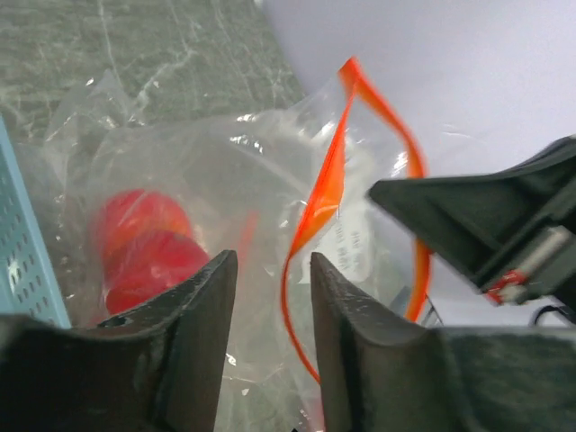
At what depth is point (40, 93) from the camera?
34.4 cm

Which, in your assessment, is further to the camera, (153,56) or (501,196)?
(153,56)

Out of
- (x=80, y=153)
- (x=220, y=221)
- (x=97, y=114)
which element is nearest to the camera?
(x=80, y=153)

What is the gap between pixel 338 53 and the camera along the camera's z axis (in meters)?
0.699

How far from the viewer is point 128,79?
42.4 cm

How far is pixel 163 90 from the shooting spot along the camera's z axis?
45.6cm

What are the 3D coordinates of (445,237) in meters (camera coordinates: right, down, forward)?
(0.093, 0.011, 0.206)

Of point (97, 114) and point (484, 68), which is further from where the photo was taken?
point (484, 68)

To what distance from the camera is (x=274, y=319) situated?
436 mm

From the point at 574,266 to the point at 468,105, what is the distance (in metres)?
0.503

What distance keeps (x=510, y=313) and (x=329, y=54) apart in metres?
0.610

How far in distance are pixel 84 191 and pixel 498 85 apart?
2.000ft

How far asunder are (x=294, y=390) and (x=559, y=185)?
0.348m

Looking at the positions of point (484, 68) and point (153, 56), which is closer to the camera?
point (153, 56)

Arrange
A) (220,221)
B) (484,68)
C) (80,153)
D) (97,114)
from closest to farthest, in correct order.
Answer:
(80,153)
(97,114)
(220,221)
(484,68)

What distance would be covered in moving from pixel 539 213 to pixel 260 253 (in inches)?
12.95

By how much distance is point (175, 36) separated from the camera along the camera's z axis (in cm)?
51.2

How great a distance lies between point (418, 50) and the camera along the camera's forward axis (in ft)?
2.014

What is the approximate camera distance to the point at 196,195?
1.407ft

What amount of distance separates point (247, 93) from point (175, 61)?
12.6cm

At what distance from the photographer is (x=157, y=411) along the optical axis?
0.067 meters

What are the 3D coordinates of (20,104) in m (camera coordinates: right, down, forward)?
(-0.251, -0.107, 0.327)

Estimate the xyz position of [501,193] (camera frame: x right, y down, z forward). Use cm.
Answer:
(12.1, -1.4, 19.6)
